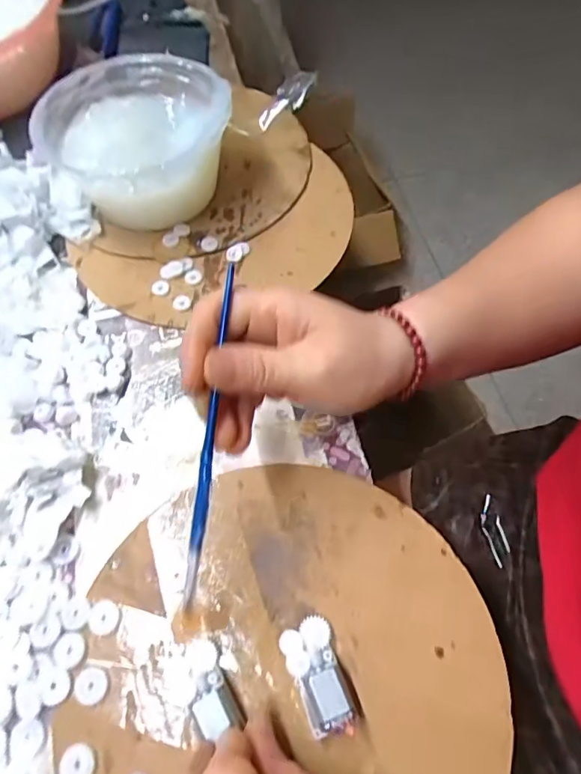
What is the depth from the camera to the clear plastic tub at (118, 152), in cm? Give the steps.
Opposite edges: (28, 122), (228, 122)
True size across the view: about 16.2 cm
Size in the image = 228 - 28 = 200 px
Focal length: about 500 px
Depth = focal length * true size / size in the image = 500 * 16.2 / 200 = 40.5 cm
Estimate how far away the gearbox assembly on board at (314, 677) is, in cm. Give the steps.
Opposite edges: (303, 618), (342, 731)
True size across the view: about 6.0 cm
Size in the image = sqrt((342 - 303)^2 + (731 - 618)^2) = 120 px
Depth = focal length * true size / size in the image = 500 * 6.0 / 120 = 25.0 cm
